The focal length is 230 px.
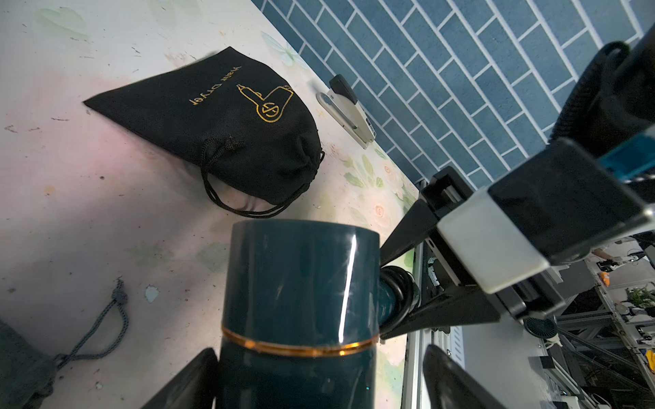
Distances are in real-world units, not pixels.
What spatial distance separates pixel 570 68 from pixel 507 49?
11.9cm

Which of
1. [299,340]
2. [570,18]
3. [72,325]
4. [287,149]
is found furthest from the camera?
[570,18]

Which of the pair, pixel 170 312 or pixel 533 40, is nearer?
pixel 170 312

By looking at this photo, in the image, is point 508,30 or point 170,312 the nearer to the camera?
point 170,312

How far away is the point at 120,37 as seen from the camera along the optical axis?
0.267 m

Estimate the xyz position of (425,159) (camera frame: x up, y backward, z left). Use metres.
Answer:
(0.157, -0.651, -0.301)

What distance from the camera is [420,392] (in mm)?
307

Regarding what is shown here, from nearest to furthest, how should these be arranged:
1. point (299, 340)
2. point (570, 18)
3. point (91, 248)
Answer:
point (299, 340)
point (91, 248)
point (570, 18)

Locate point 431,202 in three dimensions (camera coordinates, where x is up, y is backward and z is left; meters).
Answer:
(0.011, -0.161, -0.079)

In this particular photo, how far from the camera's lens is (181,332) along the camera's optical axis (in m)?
0.190

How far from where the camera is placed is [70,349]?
152 millimetres

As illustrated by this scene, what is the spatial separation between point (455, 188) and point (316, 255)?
13.3cm

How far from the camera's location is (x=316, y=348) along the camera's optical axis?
0.211 ft

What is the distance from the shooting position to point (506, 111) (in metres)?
0.522

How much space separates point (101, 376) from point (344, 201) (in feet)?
1.087

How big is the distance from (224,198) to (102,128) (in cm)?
12.2

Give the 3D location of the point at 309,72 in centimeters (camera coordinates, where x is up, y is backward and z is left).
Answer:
(31.5, -52.5, 2.5)

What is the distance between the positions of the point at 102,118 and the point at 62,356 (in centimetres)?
19.3

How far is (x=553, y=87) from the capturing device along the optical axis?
1.549ft

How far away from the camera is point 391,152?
673 mm

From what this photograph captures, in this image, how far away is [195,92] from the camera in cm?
25.9

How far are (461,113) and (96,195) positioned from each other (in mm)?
679

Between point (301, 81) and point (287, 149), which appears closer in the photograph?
point (287, 149)
